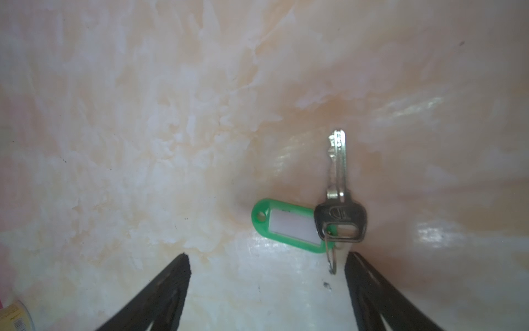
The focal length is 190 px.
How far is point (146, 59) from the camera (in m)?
0.129
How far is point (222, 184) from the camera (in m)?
0.121
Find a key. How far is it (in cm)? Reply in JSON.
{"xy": [339, 211], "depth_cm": 9.4}
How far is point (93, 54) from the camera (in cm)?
15.0
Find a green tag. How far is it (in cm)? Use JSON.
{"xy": [283, 222], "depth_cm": 10.7}
